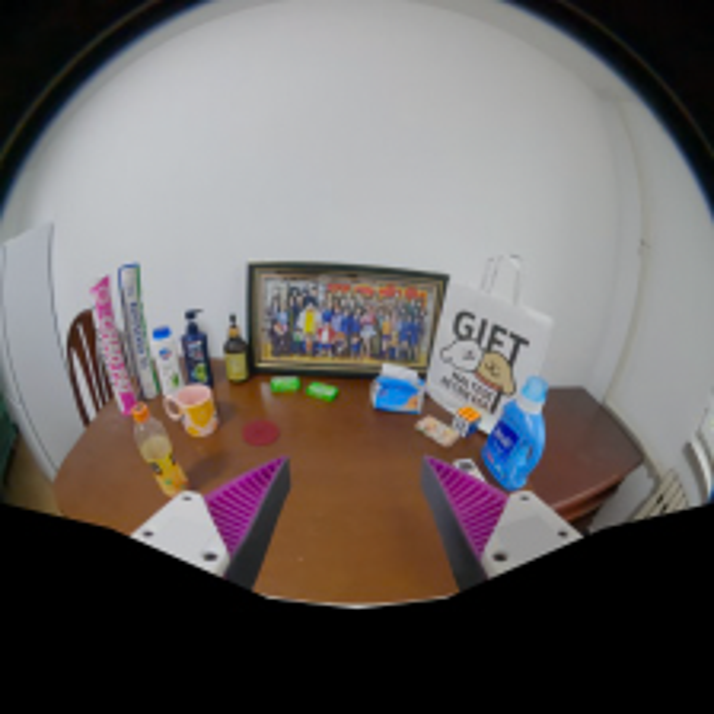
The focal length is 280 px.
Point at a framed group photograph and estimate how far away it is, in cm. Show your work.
Position in the image: (317, 317)
Edges: (344, 374), (349, 266)
Apparent span = √((349 − 344)² + (374 − 266)²) = 108 px
Physical span ≈ 33.7 cm
Distance from the camera = focal length × physical span / apparent span = 280 × 33.7 / 108 = 87.4 cm
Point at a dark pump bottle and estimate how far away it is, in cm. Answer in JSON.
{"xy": [196, 342], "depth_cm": 67.2}
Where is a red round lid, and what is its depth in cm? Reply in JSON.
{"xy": [253, 431], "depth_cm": 62.7}
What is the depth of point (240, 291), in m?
0.842
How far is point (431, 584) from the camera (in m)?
0.316
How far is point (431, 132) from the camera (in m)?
0.662
